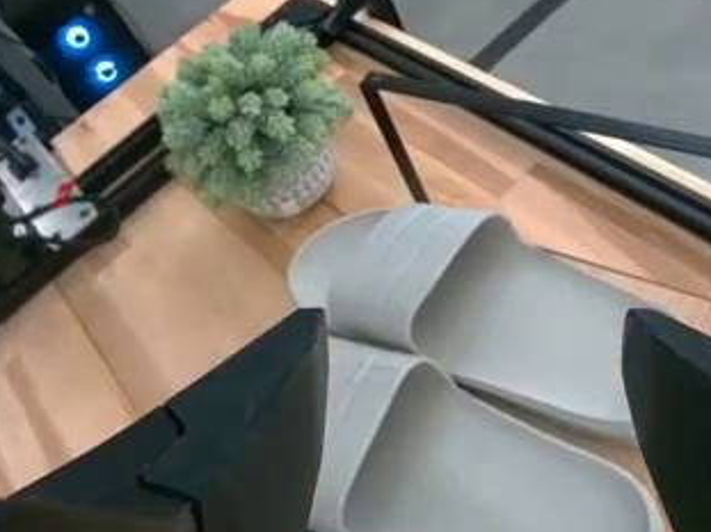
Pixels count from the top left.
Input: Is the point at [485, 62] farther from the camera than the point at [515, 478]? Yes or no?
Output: yes
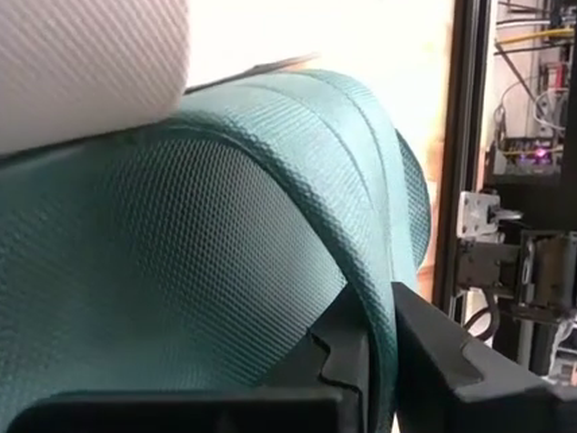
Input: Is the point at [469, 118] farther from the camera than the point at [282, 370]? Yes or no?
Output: yes
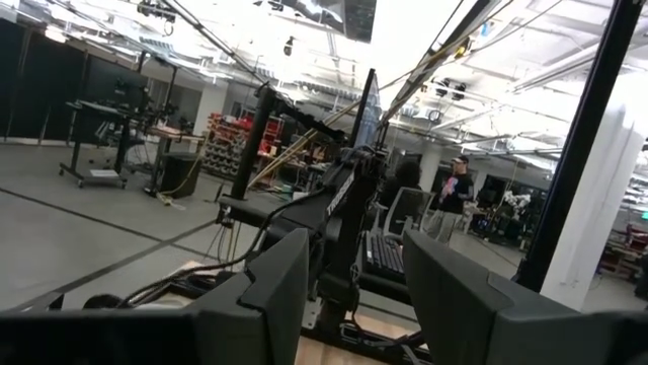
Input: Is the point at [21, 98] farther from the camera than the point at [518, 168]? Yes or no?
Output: no
